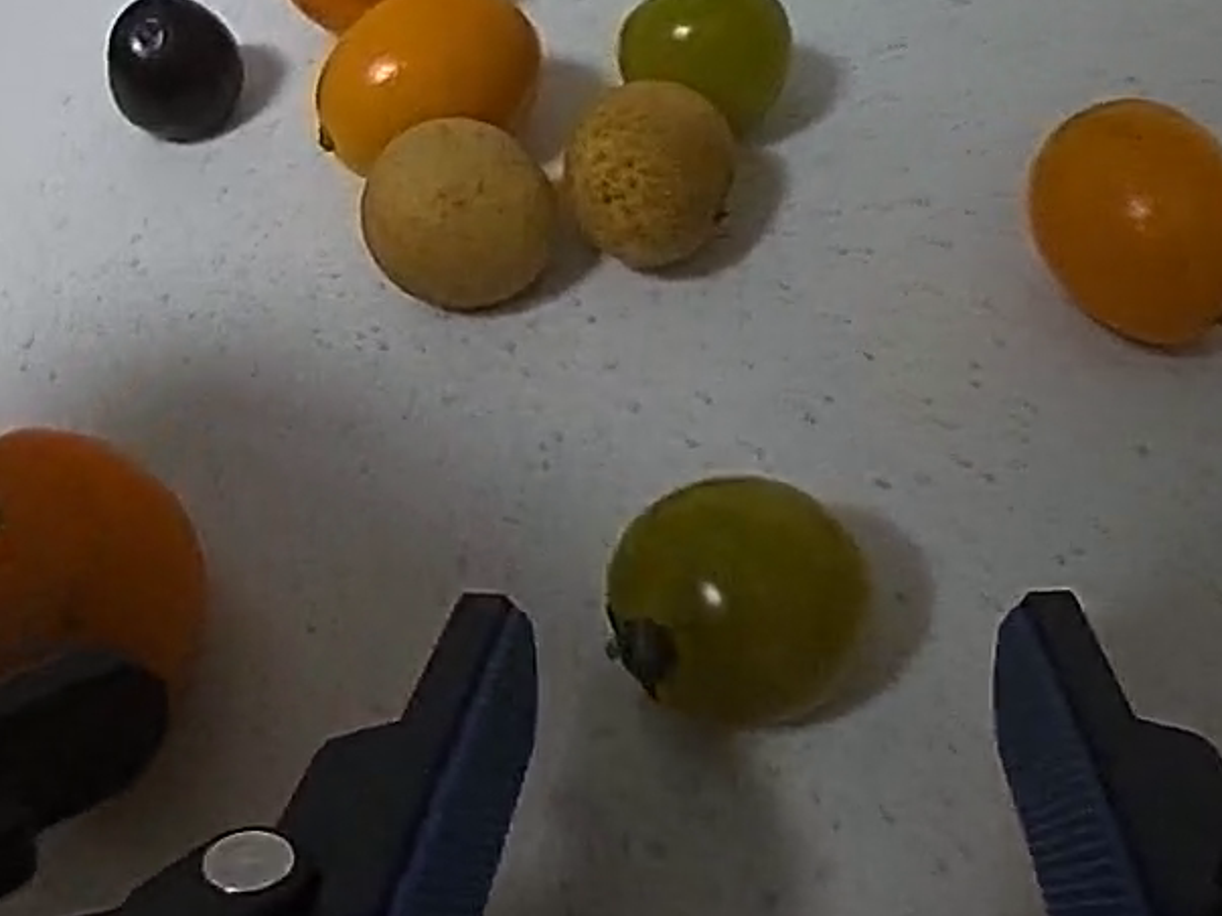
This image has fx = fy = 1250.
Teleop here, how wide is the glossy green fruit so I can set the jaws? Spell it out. three centimetres
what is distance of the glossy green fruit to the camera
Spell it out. twelve centimetres
